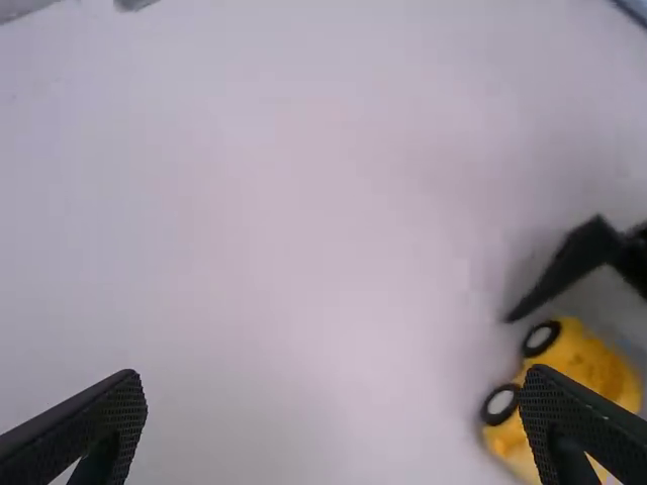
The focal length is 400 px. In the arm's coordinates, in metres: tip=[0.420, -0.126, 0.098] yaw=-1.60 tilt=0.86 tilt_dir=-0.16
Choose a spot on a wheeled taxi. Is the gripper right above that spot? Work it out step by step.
Wheeled taxi: pixel (581, 358)
Going straight down, the gripper lands at: (298, 401)
Offset right in the image ≈ 0.157 m
Offset up in the image ≈ 0.022 m
Image right, in the arm's axes = (cos(yaw), sin(yaw)) = (cos(-1.60), sin(-1.60)) = (-0.029, -1.000)
Image up, in the arm's axes = (-sin(yaw), cos(yaw)) = (1.000, -0.029)
Move = offset right × image right + offset up × image up = 0.157 × (-0.029, -1.000) + 0.022 × (1.000, -0.029) = (0.017, -0.158) m
New position = tip + move = (0.420, -0.126) + (0.017, -0.158) = (0.437, -0.284) m
Distance to move = √(0.017² + (-0.158)²) = 0.159 m
Lined up (within 0.02 m)? 0.159 ≥ 0.02, so no
